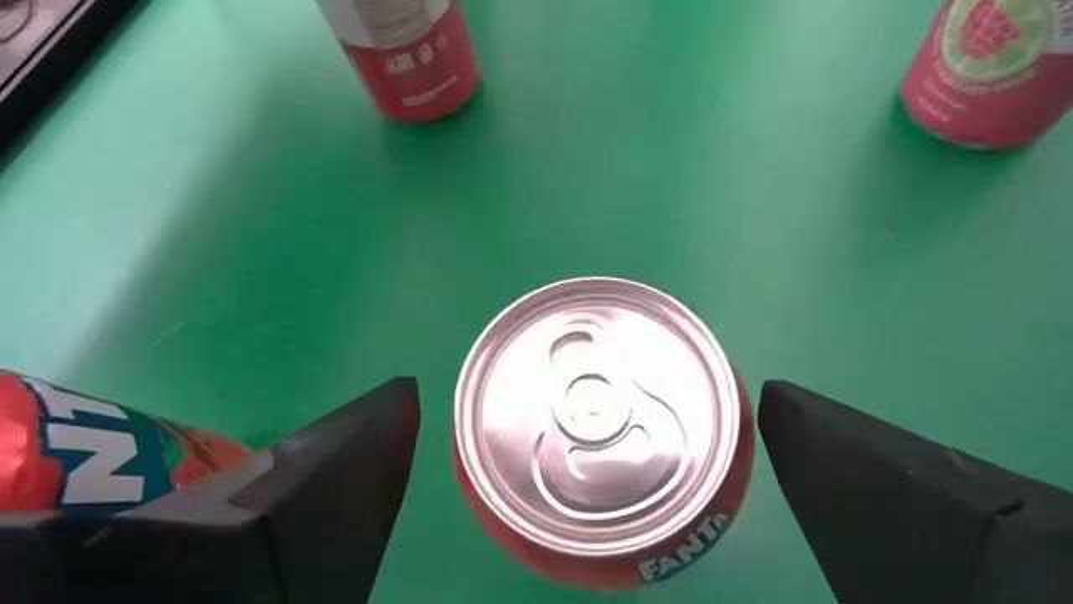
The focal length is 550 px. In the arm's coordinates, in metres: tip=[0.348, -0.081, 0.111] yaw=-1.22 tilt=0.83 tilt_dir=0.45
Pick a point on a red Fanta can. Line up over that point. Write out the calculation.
Red Fanta can: at (599, 430)
Spot straight below the gripper: (591, 401)
Gap right in the picture ≈ 0.002 m
Gap up in the picture ≈ -0.007 m
Picture right, in the arm's axes = (cos(yaw), sin(yaw)) = (cos(-1.22), sin(-1.22)) = (0.344, -0.939)
Picture up, in the arm's axes = (-sin(yaw), cos(yaw)) = (0.939, 0.344)
Move = gap right × picture right + gap up × picture up = 0.002 × (0.344, -0.939) + (-0.007) × (0.939, 0.344) = (-0.006, -0.004) m
Goal = tip + move = (0.348, -0.081) + (-0.006, -0.004) = (0.342, -0.085) m
Distance to move = √((-0.006)² + (-0.004)²) = 0.007 m
Lined up already (within 0.02 m)? 0.007 < 0.02, so yes
